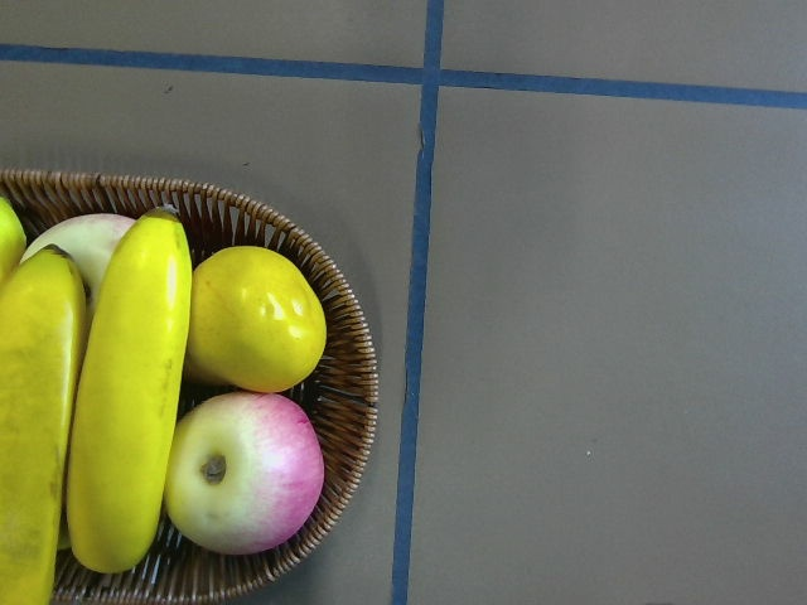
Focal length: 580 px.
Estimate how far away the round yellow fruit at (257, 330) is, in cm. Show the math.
Physical span ~ 7.2 cm
Edge pixels: (253, 390), (264, 248)
Apparent span = sqrt((264 - 253)**2 + (390 - 248)**2) = 142 px
Distance from the camera = focal length * physical span / apparent span = 580 * 7.2 / 142 = 29.4 cm
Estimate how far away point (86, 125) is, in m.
0.356
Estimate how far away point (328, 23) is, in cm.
35.7
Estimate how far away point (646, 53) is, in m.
0.359
